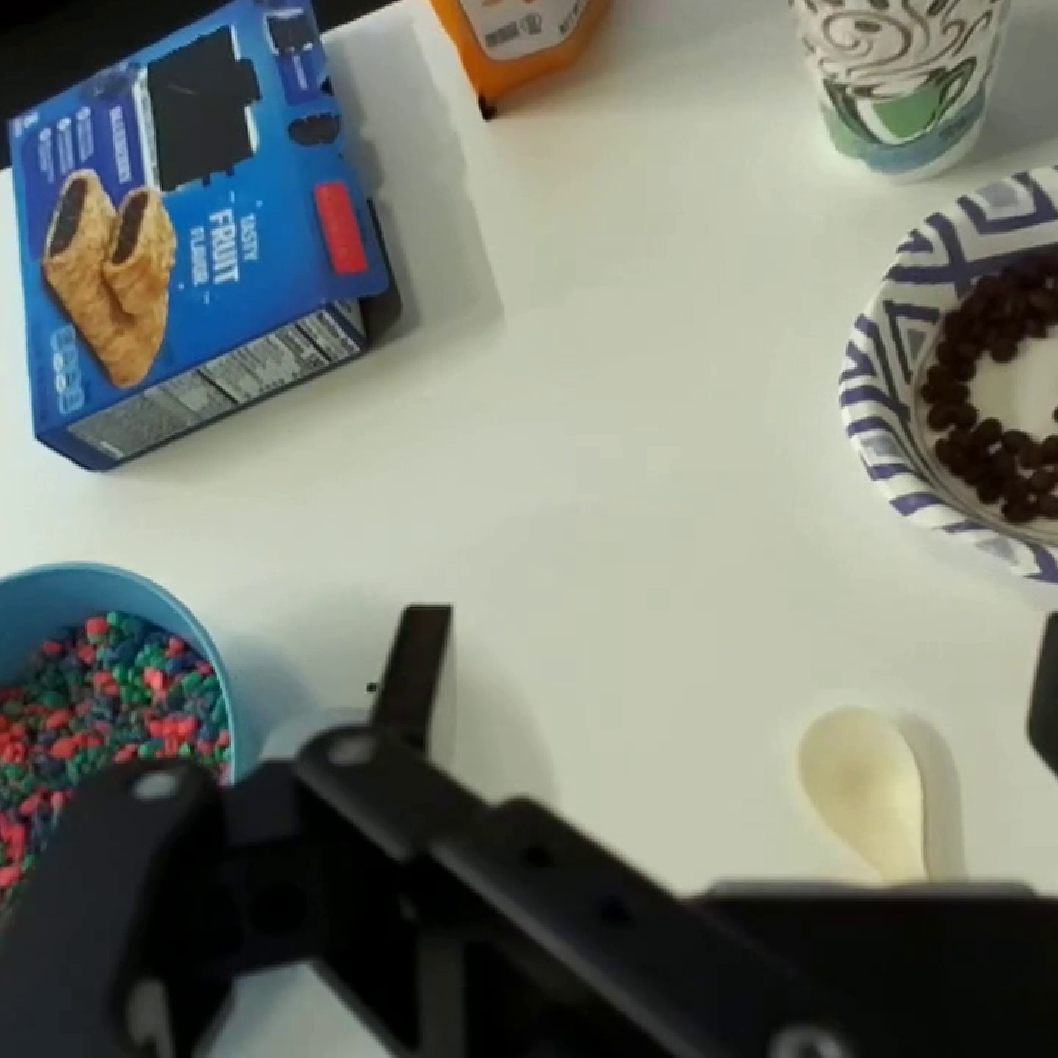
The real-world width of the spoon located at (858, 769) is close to 4 centimeters.
